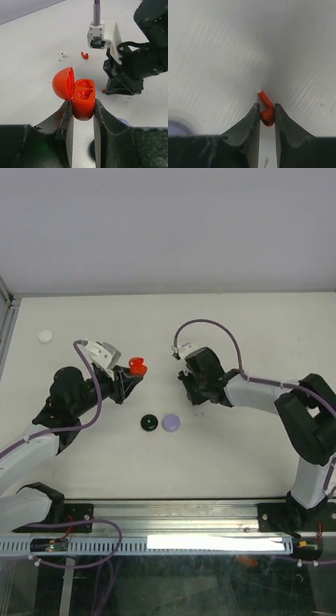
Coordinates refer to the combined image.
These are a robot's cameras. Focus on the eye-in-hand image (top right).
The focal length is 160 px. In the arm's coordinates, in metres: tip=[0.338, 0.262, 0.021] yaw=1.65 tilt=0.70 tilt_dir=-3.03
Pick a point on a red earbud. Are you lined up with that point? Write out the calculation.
Red earbud: pixel (268, 112)
Where the gripper would land if lowered straight down: (267, 107)
Gap right in the image ≈ 0.002 m
Gap up in the image ≈ -0.003 m
Image right, in the arm's axes = (cos(yaw), sin(yaw)) = (cos(1.65), sin(1.65)) = (-0.079, 0.997)
Image up, in the arm's axes = (-sin(yaw), cos(yaw)) = (-0.997, -0.079)
Move = gap right * image right + gap up * image up = 0.002 * (-0.079, 0.997) + (-0.003) * (-0.997, -0.079) = (0.003, 0.002) m
Goal = tip + move = (0.338, 0.262) + (0.003, 0.002) = (0.341, 0.264) m
Length of the move = sqrt(0.003^2 + 0.002^2) = 0.004 m
Lined up (within 0.02 m)? 0.004 < 0.02, so yes
